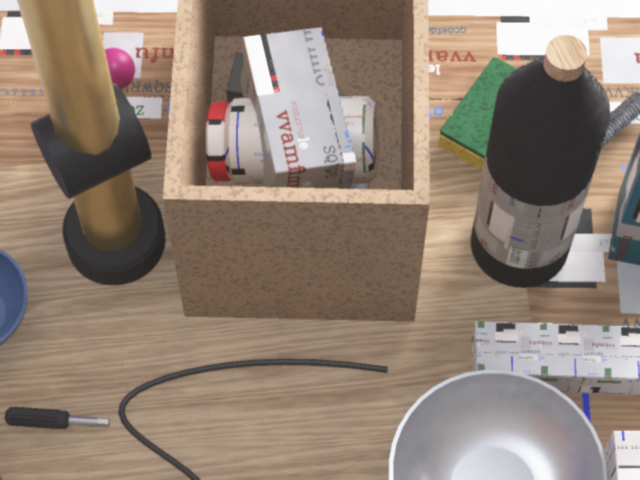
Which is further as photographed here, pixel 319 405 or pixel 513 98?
pixel 319 405

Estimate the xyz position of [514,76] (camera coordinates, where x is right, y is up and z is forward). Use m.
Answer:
(0.147, 0.124, 1.248)

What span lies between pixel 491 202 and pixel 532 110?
14.2 cm

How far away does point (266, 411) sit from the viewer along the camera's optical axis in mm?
1393

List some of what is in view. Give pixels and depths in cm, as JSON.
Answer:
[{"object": "box", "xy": [297, 110], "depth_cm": 131.4}, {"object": "bottle", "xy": [539, 165], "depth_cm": 124.8}]

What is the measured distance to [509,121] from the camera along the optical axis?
1239 mm

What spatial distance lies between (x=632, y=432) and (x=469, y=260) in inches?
9.19

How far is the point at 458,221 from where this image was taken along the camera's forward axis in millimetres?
1473

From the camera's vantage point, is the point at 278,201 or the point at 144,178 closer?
the point at 278,201

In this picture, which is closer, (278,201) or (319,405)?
(278,201)

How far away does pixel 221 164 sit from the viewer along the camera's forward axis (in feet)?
4.43

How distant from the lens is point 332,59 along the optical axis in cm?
154.5

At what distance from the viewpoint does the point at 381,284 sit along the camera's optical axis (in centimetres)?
136.3

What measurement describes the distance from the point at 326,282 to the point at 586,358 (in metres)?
0.23

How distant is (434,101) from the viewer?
1.53 meters

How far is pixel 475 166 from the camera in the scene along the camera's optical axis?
149.4 cm

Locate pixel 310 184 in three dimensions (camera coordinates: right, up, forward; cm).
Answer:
(-0.8, 4.4, 131.2)

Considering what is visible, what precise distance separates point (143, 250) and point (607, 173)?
0.43 metres
